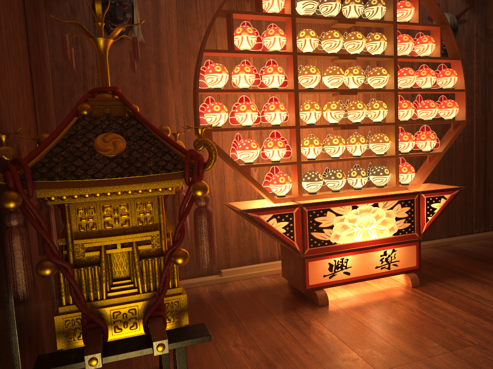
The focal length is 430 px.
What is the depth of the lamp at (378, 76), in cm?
284.9
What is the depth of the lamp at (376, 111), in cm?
286.2
